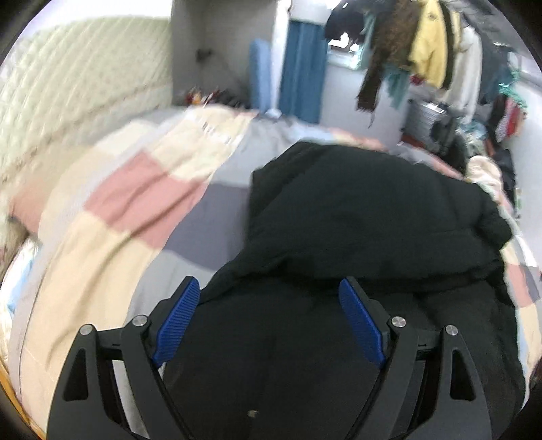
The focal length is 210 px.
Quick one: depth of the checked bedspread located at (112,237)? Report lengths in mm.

240

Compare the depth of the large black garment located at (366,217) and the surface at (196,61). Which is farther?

surface at (196,61)

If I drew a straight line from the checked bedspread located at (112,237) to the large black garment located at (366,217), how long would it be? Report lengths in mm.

330

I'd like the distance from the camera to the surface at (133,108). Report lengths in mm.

559

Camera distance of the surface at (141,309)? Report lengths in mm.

195

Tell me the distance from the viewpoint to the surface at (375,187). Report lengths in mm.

207

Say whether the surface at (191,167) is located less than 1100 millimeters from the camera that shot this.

yep

